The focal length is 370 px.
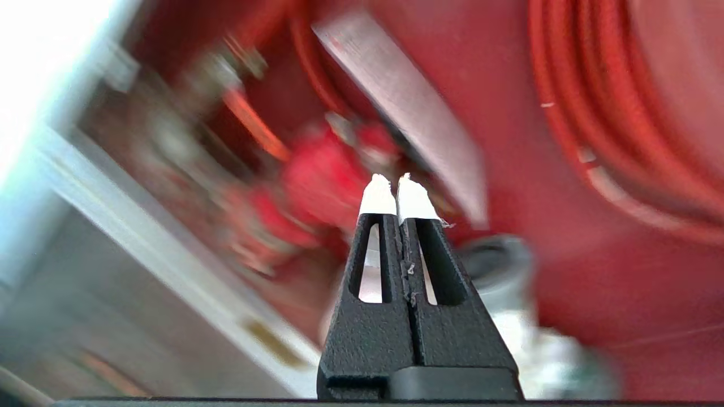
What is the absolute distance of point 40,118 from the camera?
0.329 m

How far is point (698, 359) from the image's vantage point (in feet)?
1.465

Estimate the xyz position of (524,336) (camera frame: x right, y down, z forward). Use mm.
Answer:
(180, 149, 411)

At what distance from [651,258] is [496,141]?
221 mm

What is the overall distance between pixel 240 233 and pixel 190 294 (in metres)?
0.092

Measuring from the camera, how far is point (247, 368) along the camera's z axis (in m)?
0.497

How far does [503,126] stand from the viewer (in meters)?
0.382

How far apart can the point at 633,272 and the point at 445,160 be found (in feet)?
0.982

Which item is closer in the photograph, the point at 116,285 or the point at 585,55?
the point at 585,55

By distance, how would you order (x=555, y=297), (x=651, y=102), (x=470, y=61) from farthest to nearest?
(x=555, y=297) → (x=470, y=61) → (x=651, y=102)

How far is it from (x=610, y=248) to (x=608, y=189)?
12.3cm

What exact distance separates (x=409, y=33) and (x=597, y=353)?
474 millimetres

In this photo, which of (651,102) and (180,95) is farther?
(180,95)

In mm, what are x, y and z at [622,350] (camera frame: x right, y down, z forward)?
(340, 192, 477)

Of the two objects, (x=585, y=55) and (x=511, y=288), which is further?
(x=511, y=288)

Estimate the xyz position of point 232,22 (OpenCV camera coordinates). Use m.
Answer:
(-0.136, -0.189, 0.375)

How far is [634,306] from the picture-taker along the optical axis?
44.1cm

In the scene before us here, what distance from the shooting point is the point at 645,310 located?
1.439ft

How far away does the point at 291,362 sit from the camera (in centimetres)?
44.1

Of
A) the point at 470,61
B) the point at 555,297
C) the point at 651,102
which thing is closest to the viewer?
the point at 651,102

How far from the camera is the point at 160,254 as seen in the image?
0.390 meters

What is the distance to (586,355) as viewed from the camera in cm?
47.7

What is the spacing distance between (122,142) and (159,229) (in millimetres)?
104
